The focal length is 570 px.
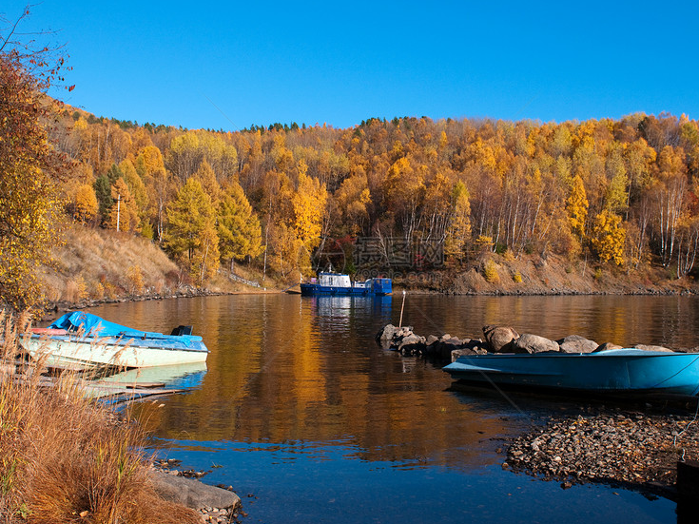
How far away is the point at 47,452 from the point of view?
6.30 m

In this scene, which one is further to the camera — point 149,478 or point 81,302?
point 81,302

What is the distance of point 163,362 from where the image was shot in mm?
20898

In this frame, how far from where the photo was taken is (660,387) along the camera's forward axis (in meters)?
15.2

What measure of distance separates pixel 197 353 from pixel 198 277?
52.0 meters

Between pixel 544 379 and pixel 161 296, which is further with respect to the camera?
pixel 161 296

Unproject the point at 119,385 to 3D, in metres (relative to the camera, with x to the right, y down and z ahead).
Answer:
(-6.08, 3.27, 15.43)

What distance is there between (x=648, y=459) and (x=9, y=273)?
544 inches

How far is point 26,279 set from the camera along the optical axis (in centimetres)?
1408

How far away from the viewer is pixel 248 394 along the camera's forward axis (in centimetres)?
1678

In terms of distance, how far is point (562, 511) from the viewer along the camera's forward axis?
8.45 metres

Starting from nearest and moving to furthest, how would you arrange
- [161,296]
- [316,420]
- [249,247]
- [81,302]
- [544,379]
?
[316,420] < [544,379] < [81,302] < [161,296] < [249,247]

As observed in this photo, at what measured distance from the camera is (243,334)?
31.6m

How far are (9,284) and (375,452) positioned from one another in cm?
910

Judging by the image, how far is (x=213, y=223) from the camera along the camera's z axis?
7477cm

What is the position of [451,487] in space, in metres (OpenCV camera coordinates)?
(1.70, 3.76, 9.51)

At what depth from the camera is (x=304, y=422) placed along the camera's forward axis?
13704 millimetres

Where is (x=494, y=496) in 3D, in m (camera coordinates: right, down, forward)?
(2.30, 3.74, 9.06)

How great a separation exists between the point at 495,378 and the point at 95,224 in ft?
218

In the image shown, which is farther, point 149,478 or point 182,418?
point 182,418

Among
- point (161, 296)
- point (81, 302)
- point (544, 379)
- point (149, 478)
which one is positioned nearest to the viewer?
point (149, 478)

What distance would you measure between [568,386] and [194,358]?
42.9 feet

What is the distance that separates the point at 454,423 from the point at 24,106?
11.7m
